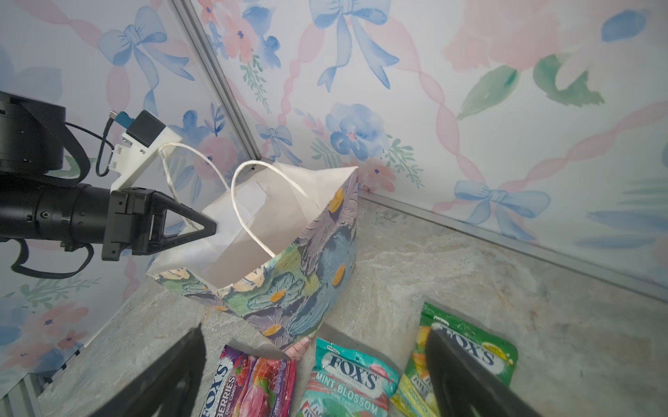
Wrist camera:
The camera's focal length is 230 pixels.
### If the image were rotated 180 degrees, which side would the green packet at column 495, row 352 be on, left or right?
left

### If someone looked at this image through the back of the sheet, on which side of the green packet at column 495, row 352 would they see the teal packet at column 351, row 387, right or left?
right

